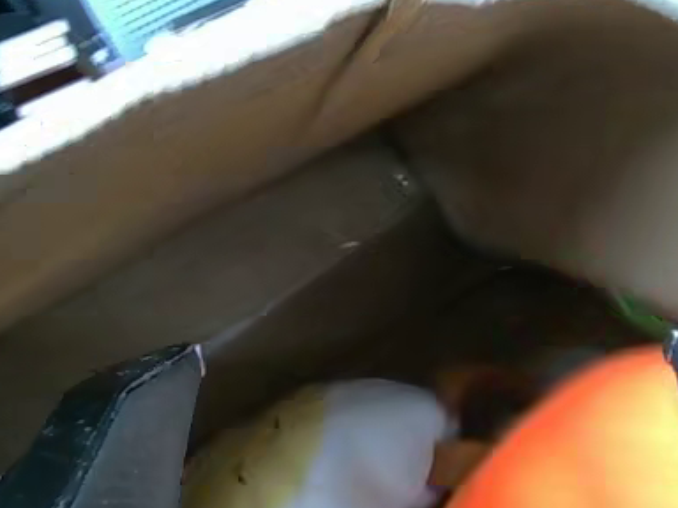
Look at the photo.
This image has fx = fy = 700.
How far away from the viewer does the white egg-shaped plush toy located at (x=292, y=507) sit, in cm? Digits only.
17.5
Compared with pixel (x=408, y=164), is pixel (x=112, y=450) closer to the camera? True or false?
True.
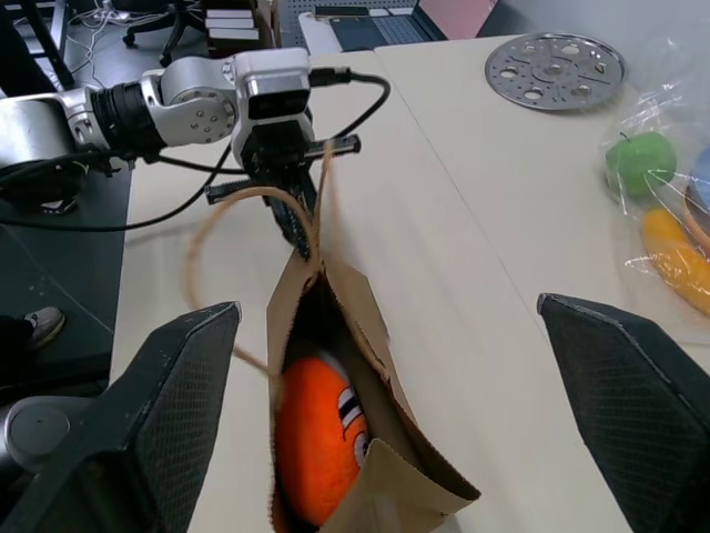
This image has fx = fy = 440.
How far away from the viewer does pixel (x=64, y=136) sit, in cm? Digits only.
33.1
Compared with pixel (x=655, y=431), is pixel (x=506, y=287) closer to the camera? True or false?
False.
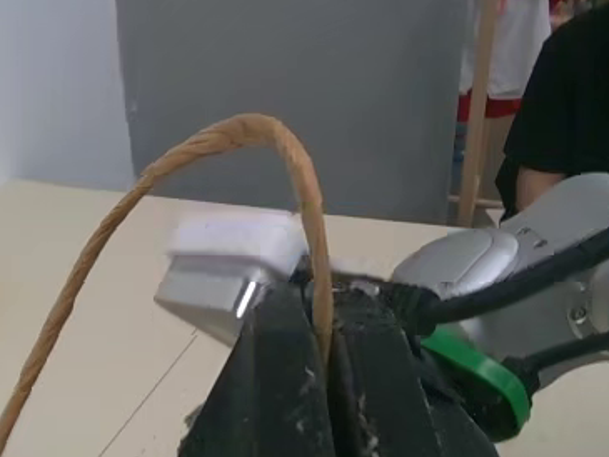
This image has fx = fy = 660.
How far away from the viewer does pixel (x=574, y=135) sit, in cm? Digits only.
94.3
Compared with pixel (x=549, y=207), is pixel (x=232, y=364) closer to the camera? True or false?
True.
